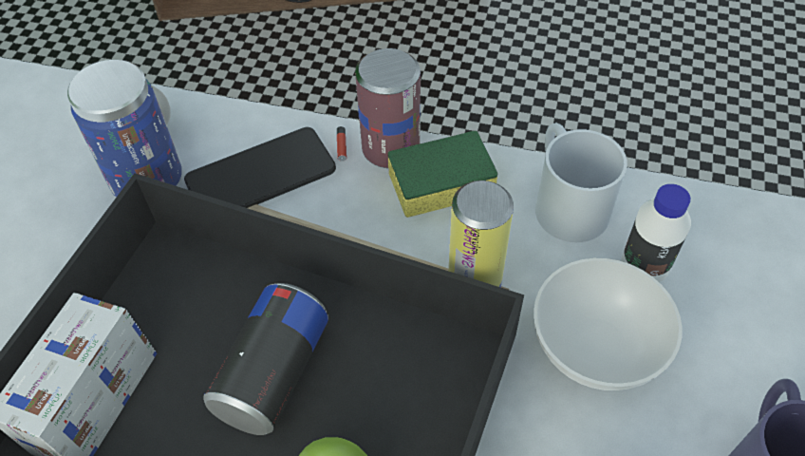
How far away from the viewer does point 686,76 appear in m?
1.87

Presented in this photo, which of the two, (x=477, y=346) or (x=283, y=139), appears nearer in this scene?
(x=477, y=346)

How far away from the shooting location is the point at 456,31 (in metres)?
1.98

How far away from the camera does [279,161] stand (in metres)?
0.88

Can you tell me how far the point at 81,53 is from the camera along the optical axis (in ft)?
6.40

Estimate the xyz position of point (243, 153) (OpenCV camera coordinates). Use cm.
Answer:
(-17.8, -8.3, 88.7)

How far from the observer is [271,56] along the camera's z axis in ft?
6.34

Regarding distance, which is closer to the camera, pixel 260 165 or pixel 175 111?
pixel 260 165

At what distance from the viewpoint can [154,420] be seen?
27.92 inches

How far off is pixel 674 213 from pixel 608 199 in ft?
0.25

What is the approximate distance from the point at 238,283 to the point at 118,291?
0.12 m

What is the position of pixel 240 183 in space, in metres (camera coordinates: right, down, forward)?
(-0.176, -0.048, 0.861)

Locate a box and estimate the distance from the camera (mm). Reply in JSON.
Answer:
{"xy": [75, 380], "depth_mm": 642}

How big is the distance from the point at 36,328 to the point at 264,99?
121.3 cm

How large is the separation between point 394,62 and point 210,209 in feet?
0.77

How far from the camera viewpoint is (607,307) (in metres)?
0.76

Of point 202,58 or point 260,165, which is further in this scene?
point 202,58

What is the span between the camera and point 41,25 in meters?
2.02

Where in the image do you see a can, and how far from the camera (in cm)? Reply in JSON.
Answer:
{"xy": [480, 231], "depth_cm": 66.9}
